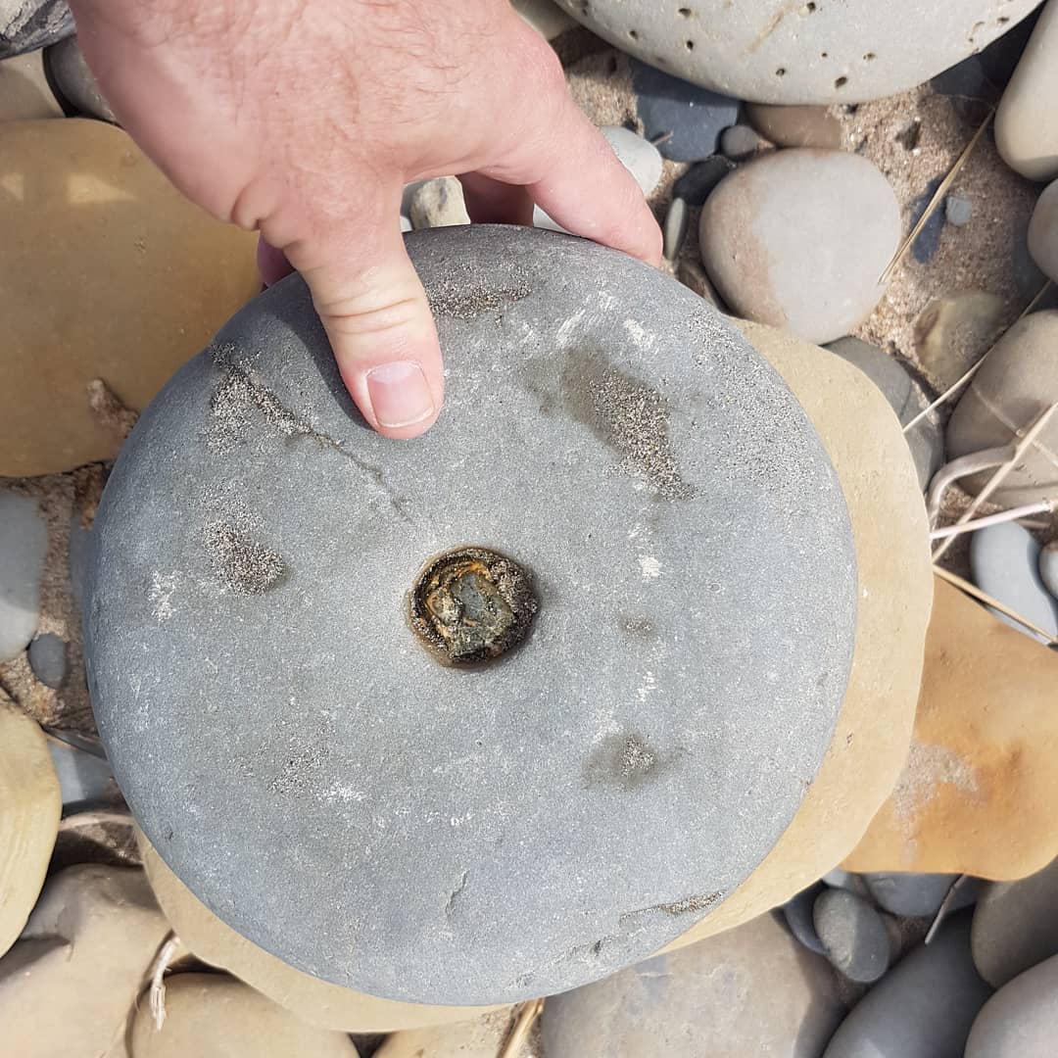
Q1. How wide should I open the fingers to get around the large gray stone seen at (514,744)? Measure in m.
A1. 0.166

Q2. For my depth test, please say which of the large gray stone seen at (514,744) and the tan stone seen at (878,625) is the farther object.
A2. tan stone

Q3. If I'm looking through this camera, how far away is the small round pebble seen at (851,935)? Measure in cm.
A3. 46.0

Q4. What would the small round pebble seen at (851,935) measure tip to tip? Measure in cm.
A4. 3.2

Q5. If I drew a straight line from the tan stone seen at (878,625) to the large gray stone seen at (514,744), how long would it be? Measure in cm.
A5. 13.2

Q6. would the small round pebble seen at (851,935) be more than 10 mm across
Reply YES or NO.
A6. YES

